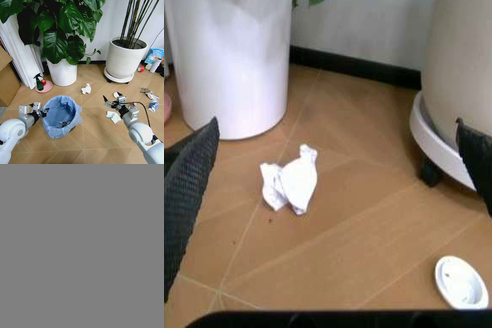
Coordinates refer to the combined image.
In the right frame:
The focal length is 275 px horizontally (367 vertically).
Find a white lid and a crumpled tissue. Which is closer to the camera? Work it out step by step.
White lid: pixel (460, 282), depth: about 52.6 cm
Crumpled tissue: pixel (291, 185), depth: about 61.7 cm
Depths: 52.6 < 61.7
Closer to the camera: white lid
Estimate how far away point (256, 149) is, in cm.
79.3
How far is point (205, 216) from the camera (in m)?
0.616
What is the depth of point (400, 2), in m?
1.021
